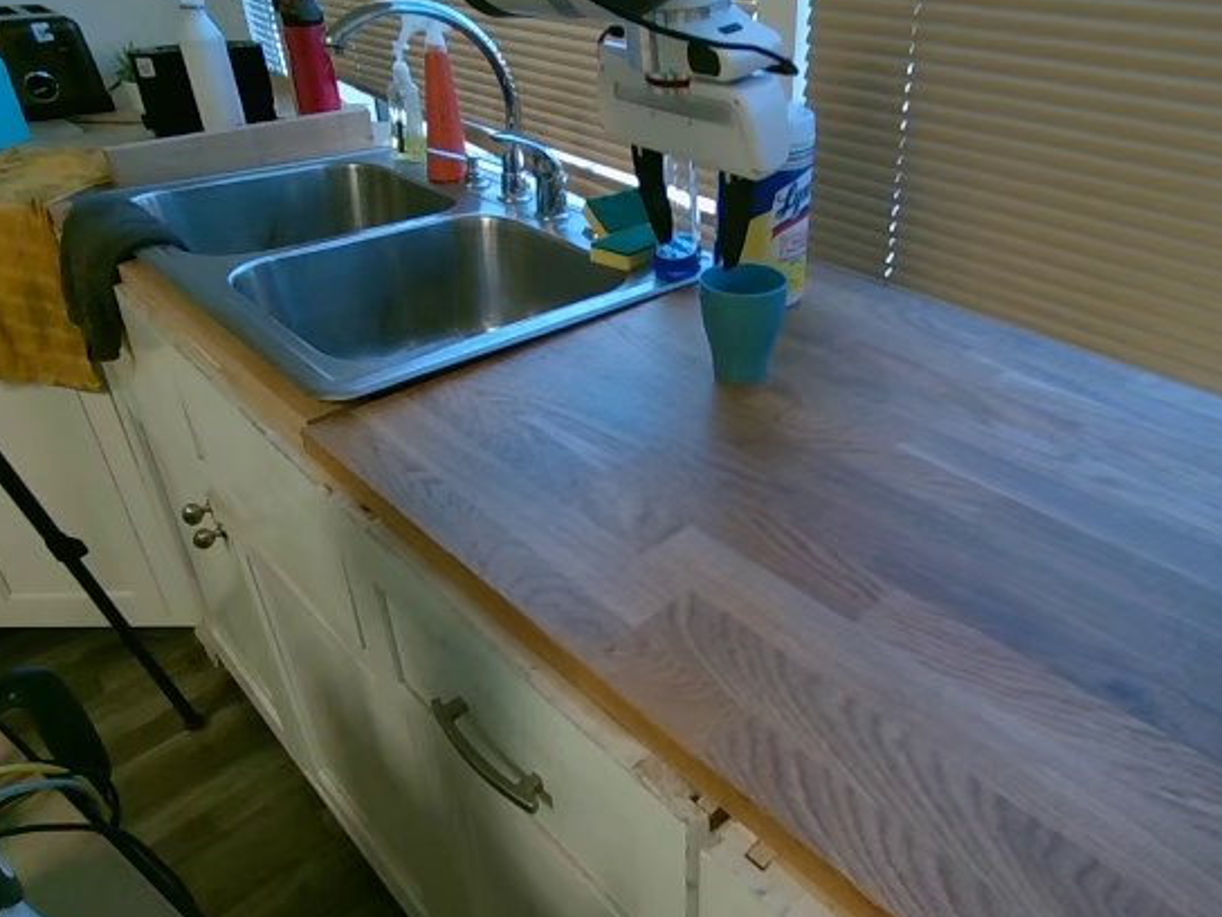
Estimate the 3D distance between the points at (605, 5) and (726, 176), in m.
0.183
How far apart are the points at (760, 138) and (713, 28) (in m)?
0.086
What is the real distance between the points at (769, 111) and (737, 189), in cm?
7.9
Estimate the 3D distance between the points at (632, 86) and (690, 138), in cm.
7.6
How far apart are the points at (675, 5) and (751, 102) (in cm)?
9.1
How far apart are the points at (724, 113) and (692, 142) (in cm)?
4.6
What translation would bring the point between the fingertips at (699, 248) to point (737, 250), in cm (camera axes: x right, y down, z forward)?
3.3, 1.0, -3.7
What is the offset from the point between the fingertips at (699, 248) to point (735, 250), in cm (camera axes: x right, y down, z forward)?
3.1, 1.0, -4.0
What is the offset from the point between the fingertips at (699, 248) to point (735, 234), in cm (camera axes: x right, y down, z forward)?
3.1, 0.0, -5.3
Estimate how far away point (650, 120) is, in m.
0.751
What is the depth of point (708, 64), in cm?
65.1
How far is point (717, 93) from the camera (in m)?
0.672
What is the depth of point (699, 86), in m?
0.675
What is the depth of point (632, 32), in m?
0.677
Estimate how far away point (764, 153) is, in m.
0.678
